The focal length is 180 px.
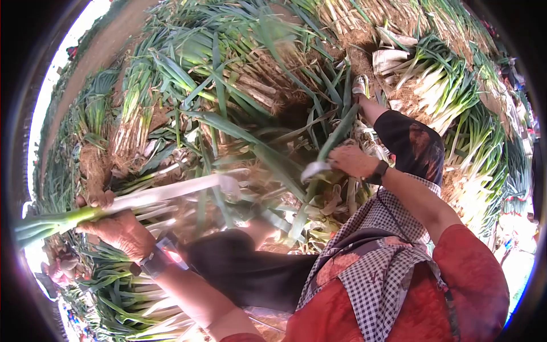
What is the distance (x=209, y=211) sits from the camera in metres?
0.728

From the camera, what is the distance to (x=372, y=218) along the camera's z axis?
40.1 cm

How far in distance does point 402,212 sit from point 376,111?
0.391 m

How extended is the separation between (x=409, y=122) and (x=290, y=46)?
0.628 m

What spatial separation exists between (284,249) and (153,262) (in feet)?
1.948

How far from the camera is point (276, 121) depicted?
25.26 inches

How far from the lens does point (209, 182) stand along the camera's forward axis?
33.0cm

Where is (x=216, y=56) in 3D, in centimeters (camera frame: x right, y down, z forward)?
(-27.0, -53.4, 57.1)

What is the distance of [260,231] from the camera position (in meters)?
0.627

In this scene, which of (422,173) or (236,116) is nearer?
(422,173)

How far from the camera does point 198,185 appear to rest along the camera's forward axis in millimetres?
314

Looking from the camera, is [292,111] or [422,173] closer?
[422,173]

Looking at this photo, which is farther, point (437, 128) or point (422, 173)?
point (437, 128)

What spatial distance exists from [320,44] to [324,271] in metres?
1.011

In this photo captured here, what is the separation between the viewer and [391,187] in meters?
0.355

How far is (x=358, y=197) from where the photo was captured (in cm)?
56.7

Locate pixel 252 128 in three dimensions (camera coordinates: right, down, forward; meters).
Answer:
(-0.102, -0.198, 0.627)

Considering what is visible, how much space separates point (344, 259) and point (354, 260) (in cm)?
2.2

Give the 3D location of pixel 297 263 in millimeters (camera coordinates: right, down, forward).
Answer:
(41, 186, 367)

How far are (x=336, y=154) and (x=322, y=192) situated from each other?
151 millimetres

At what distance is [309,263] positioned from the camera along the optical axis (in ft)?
1.218
